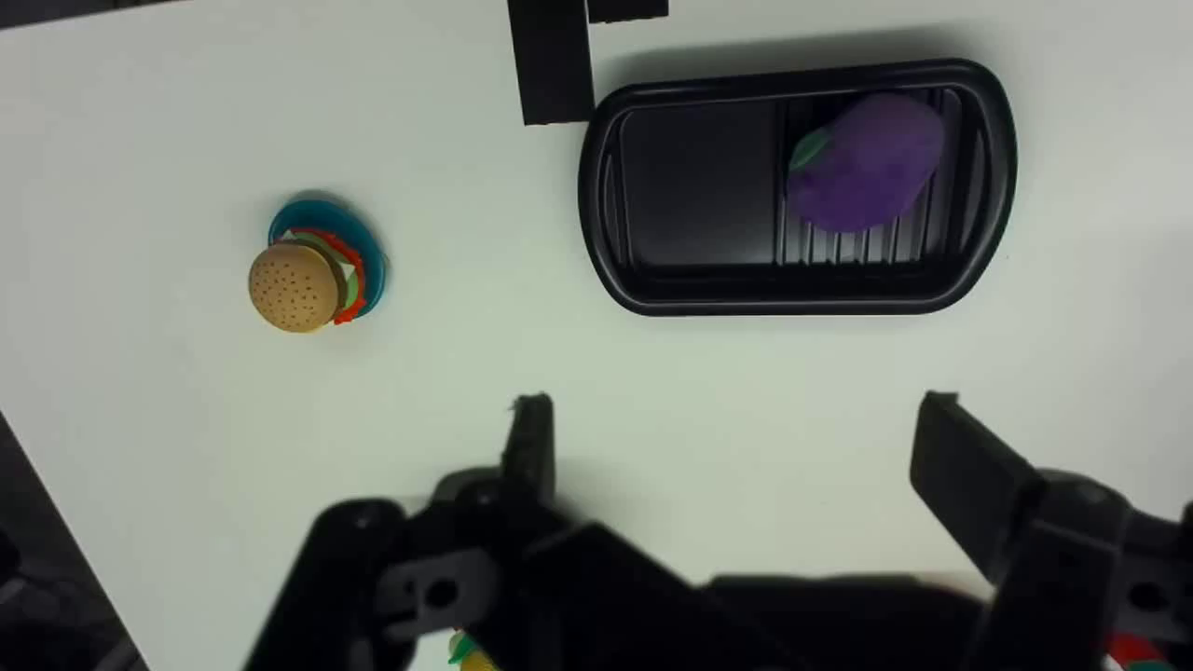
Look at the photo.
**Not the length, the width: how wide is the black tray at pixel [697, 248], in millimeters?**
154 mm

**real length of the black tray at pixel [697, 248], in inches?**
10.2 in or so.

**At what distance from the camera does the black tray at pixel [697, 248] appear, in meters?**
About 0.484 m.

